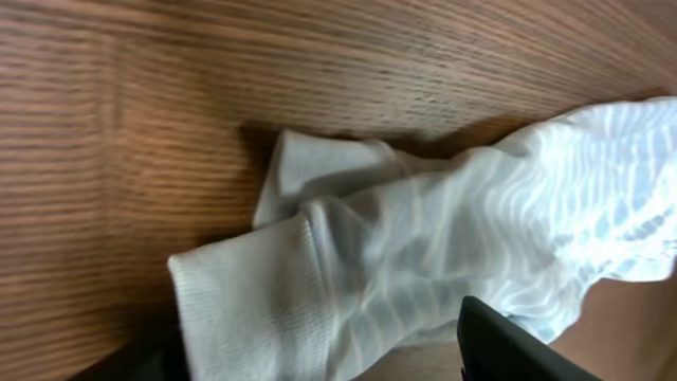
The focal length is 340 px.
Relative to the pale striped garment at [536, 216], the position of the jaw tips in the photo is lower.
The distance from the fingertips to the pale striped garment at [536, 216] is 11.1 centimetres.
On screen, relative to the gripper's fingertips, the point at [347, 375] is lower.
